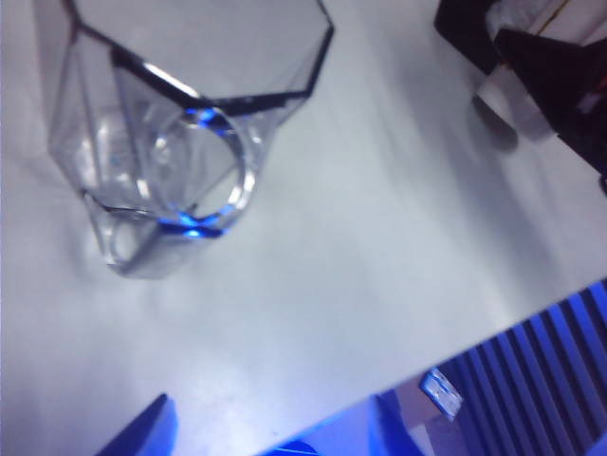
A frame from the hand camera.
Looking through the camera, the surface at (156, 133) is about 100 mm away.
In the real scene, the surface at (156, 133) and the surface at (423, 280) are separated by 201 mm, point to point.
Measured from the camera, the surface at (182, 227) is 104 mm away.
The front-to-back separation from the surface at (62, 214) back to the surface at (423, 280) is 87 mm.
